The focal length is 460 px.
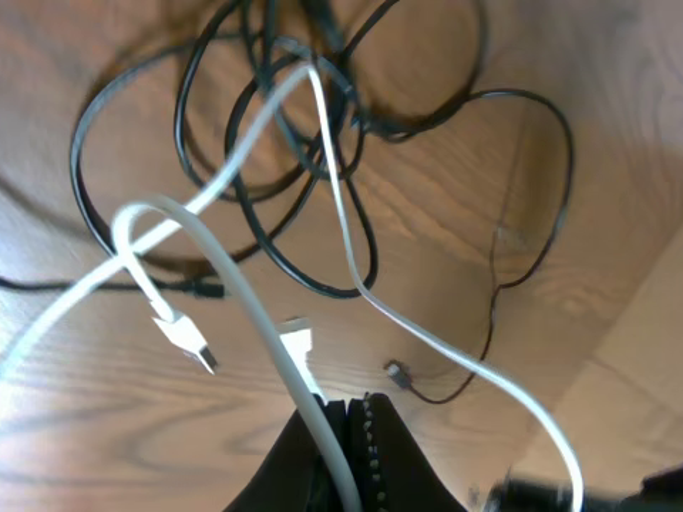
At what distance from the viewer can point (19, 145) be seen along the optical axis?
21.3 cm

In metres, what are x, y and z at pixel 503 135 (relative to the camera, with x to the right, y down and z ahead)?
(0.143, -0.107, 0.408)

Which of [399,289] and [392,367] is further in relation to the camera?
[392,367]

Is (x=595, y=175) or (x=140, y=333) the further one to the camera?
(x=595, y=175)

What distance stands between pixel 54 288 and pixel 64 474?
0.148m

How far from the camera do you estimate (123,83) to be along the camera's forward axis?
0.736 feet

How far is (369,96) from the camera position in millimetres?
308

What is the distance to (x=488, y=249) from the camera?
48.2 cm

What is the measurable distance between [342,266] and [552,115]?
0.834 ft

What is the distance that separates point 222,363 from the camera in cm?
34.7

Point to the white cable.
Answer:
(245, 290)

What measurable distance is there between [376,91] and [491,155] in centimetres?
15.2

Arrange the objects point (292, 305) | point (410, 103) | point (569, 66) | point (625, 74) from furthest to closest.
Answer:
point (625, 74) > point (569, 66) > point (292, 305) > point (410, 103)

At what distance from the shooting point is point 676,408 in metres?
0.753

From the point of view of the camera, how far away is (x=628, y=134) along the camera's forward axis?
539 mm

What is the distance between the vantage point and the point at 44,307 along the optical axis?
25.4cm

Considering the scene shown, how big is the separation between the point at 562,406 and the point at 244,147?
0.843 metres

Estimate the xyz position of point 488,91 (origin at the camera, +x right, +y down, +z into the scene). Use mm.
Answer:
(119, -133, 370)
